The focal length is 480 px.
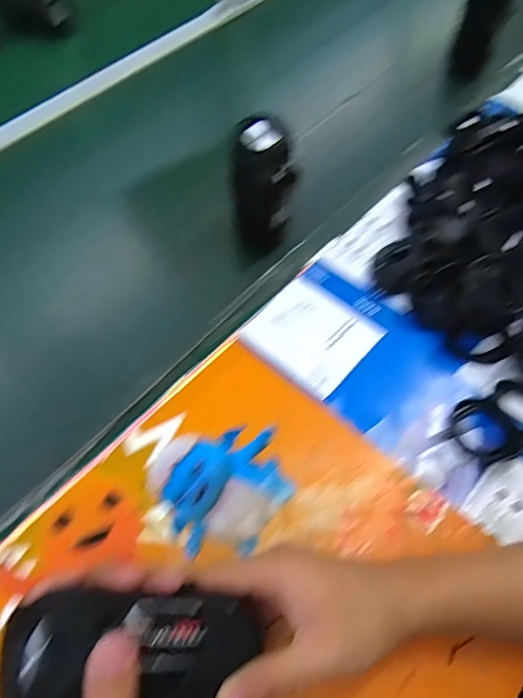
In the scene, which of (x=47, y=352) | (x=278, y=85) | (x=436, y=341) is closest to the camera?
(x=436, y=341)

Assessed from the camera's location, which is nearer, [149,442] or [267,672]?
[267,672]

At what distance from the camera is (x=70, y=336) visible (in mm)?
1020

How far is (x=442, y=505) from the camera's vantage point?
1.370 ft

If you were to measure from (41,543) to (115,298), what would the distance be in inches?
27.56

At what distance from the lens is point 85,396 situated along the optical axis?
1.033 m

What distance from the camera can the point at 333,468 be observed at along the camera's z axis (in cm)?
43.8

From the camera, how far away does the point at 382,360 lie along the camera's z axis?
492 mm

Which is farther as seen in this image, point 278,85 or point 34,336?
point 34,336

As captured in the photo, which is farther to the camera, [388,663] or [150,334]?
[150,334]

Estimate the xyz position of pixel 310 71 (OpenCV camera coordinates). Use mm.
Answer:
(89, -505, 871)

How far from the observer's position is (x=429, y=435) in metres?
0.448

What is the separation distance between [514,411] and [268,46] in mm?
774

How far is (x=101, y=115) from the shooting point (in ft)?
3.050

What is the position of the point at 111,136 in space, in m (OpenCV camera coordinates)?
(-0.297, -0.419, 0.948)

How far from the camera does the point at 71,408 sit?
3.368 ft

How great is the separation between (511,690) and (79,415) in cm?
89.4

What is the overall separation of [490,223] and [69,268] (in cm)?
80.0

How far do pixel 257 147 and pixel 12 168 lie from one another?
2.060ft

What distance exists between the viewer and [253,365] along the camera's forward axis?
49.3cm

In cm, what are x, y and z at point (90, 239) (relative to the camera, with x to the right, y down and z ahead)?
(-35.5, -22.7, 99.3)

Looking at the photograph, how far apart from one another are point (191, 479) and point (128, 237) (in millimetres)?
717

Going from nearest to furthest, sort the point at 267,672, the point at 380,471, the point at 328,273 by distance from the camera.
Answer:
1. the point at 267,672
2. the point at 380,471
3. the point at 328,273
